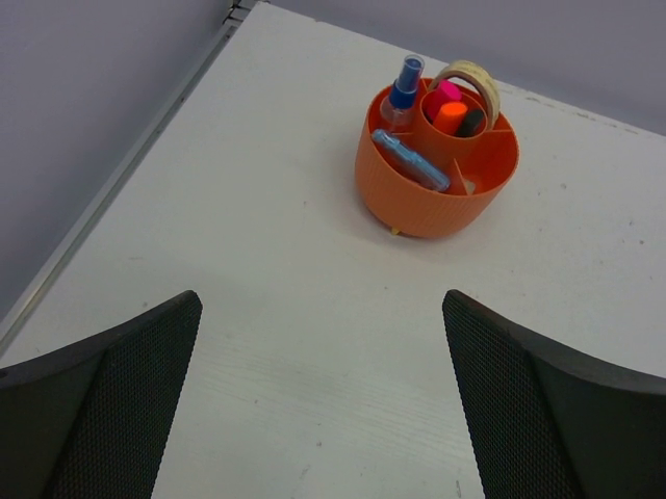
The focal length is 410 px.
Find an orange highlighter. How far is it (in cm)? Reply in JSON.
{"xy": [452, 113], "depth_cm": 33.4}
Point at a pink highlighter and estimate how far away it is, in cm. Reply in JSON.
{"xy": [447, 93], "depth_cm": 34.6}
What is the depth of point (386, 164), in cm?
34.9
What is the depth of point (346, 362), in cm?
35.9
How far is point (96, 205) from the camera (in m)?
0.406
